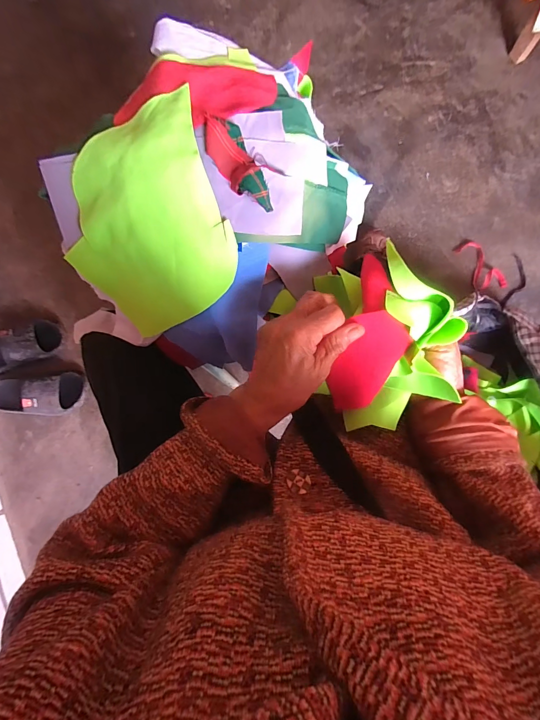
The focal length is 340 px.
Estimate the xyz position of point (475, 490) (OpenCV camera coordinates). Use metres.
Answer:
(0.191, 0.122, 0.313)

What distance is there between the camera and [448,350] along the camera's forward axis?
13.18 inches

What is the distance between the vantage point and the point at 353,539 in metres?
0.227

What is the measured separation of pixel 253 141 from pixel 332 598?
1.167 ft

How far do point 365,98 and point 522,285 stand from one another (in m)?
0.632

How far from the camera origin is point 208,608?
0.181 m

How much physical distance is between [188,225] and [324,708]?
32.6cm

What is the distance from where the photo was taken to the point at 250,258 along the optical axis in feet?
1.096

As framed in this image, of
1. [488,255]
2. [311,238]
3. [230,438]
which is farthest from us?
[488,255]

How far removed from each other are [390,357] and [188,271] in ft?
0.702

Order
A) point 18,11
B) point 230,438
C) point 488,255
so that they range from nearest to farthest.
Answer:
point 230,438
point 488,255
point 18,11

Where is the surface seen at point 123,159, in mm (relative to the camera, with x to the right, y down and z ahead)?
(-134, -183, 307)

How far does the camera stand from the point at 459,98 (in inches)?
33.93

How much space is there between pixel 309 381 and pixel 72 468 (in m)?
0.863

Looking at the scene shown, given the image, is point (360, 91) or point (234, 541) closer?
point (234, 541)

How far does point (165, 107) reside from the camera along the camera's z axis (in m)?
0.303

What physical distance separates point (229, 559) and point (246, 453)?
0.302ft

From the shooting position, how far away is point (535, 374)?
0.640 metres

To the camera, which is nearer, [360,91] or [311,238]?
[311,238]

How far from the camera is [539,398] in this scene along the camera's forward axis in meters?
0.670

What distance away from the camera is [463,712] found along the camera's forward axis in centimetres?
12.6

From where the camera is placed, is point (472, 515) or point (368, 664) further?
point (472, 515)

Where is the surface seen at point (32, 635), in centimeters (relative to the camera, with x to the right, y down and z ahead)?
(-14.9, 17.3, 21.1)
